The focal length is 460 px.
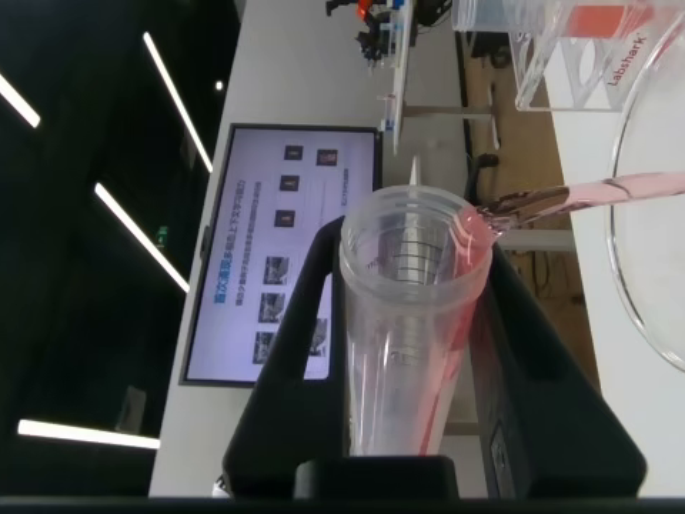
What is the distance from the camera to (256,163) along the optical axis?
3368mm

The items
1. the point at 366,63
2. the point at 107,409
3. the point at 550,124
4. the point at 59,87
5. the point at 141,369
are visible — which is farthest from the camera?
the point at 141,369

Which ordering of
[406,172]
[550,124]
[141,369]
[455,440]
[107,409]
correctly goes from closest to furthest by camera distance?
1. [550,124]
2. [455,440]
3. [406,172]
4. [107,409]
5. [141,369]

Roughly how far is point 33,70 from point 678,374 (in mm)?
5192

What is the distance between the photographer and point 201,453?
2.968 metres

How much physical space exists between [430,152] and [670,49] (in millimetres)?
3757

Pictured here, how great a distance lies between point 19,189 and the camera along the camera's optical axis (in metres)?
4.141

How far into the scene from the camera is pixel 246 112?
3.969 m

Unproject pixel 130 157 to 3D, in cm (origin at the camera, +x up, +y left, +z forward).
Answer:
(112.2, 238.9, 531.4)

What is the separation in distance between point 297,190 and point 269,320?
37.17 inches

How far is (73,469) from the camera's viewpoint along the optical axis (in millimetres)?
4823

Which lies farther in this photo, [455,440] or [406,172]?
[406,172]

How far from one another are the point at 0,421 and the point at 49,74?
10.234 ft

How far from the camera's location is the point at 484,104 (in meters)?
3.476

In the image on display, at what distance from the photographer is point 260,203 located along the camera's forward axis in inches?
127.81

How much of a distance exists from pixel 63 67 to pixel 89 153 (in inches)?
32.08

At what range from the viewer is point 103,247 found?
5.037m

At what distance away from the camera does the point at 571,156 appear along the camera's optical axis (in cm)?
37.7

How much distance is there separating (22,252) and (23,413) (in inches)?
57.55

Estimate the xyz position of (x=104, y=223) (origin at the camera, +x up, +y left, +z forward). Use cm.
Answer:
(35.6, 252.3, 501.7)

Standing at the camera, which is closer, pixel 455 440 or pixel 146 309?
pixel 455 440

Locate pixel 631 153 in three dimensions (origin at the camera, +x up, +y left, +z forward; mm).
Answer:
(68, -189, 290)

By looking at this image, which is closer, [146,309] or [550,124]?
[550,124]
